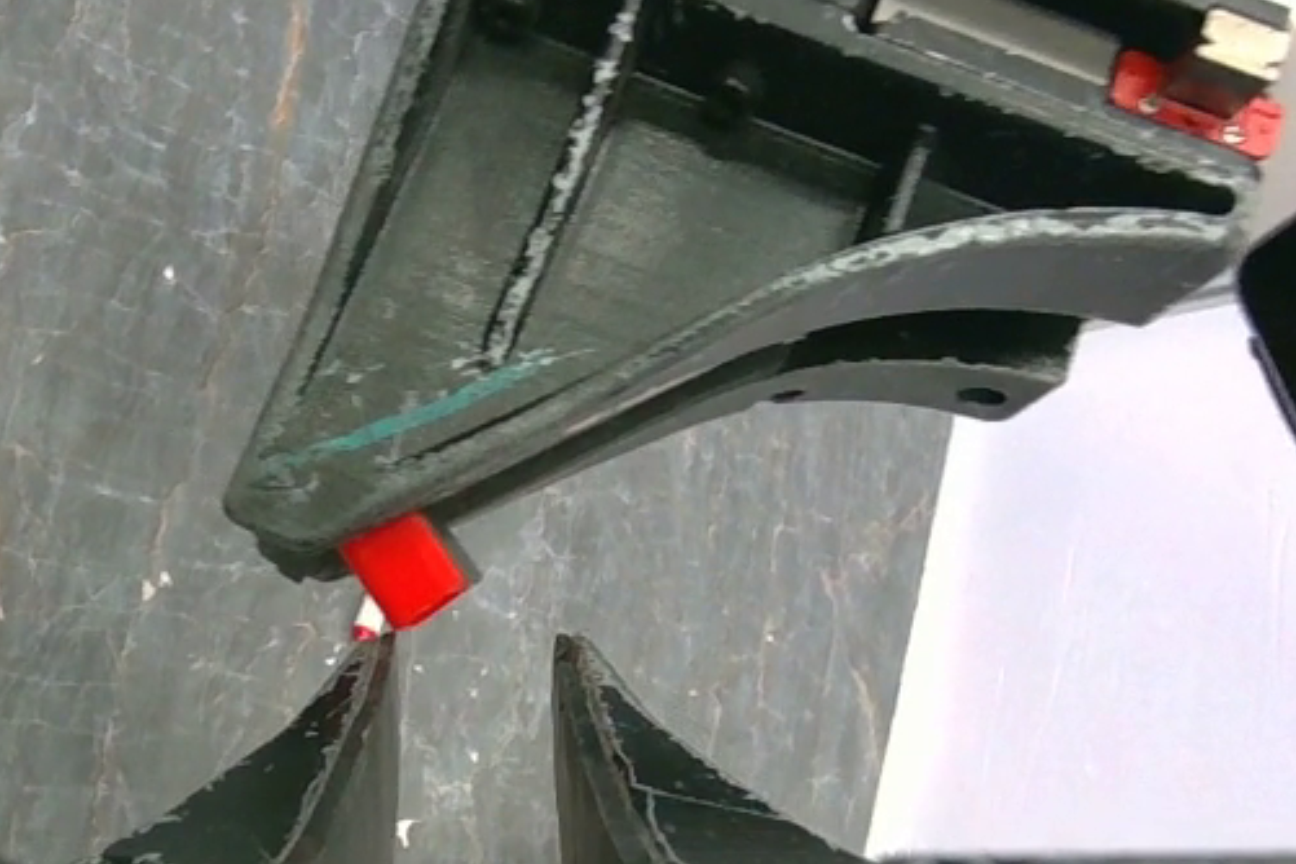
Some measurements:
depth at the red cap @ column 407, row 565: 14 centimetres
